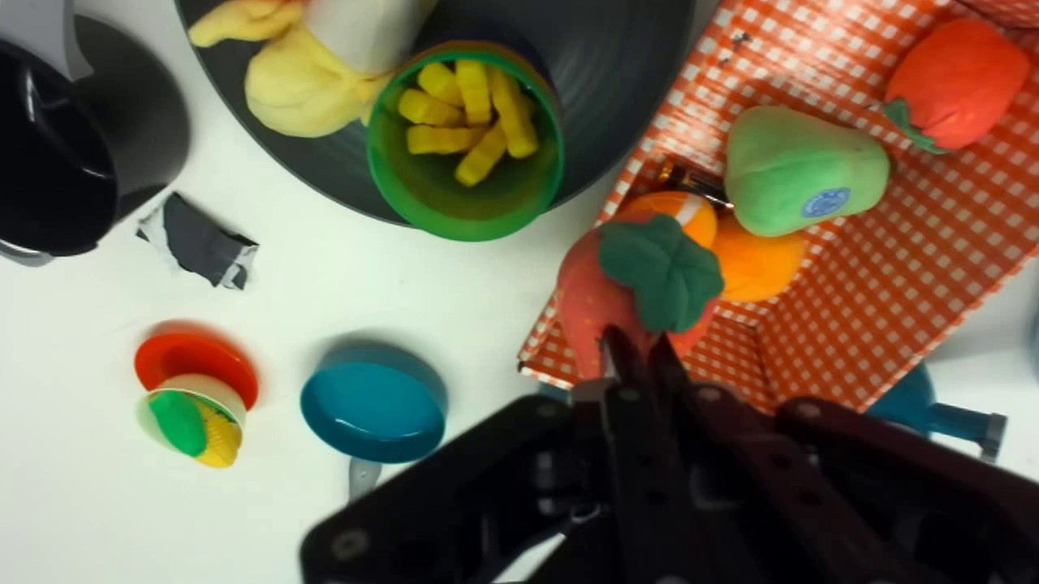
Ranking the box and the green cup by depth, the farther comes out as the box.
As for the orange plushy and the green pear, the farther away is the orange plushy.
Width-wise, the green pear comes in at 5.5 cm.
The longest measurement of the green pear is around 8.0 cm.
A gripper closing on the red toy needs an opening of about 5.0 cm.
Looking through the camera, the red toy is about 26.4 cm away.
